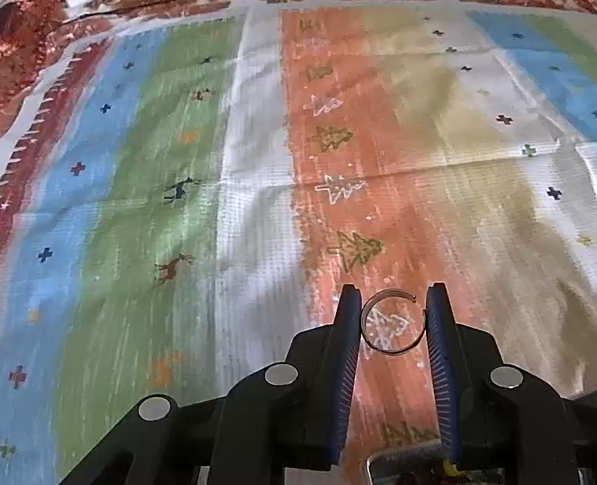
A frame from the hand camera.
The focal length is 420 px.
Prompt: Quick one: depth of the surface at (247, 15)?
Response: Approximately 60.5 cm

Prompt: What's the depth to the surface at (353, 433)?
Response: Approximately 22.7 cm

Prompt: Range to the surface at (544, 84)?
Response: Approximately 44.0 cm

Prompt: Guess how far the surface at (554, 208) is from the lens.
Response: Approximately 31.4 cm

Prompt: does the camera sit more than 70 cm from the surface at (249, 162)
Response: No

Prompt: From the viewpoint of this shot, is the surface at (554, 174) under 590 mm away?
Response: Yes

